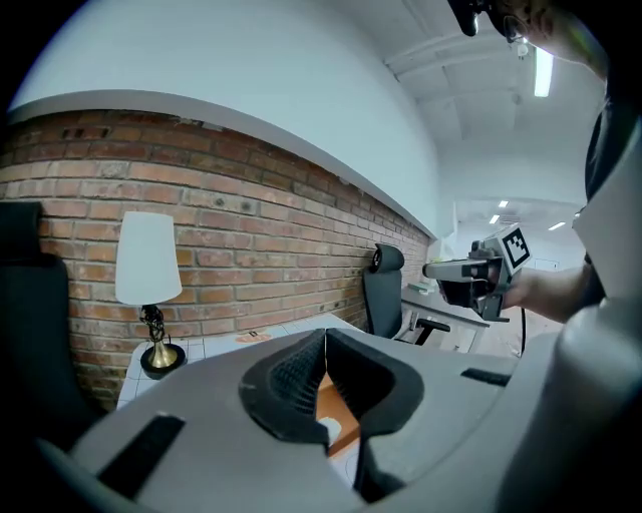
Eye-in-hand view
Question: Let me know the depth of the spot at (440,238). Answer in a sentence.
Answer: I'd say 204.8cm.

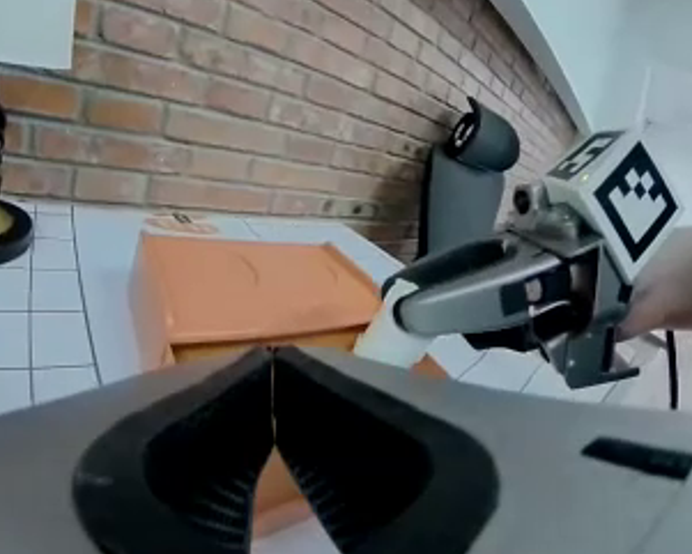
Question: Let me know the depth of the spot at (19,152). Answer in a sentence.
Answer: I'd say 31.5cm.

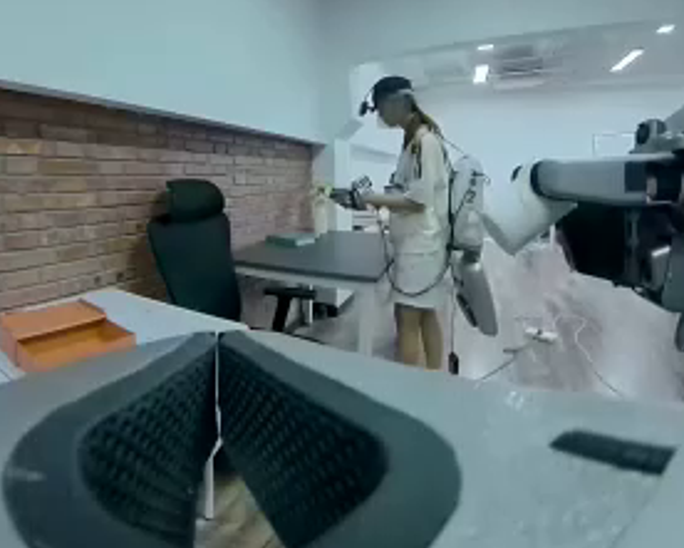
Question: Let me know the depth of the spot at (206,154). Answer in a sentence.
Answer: I'd say 171.2cm.

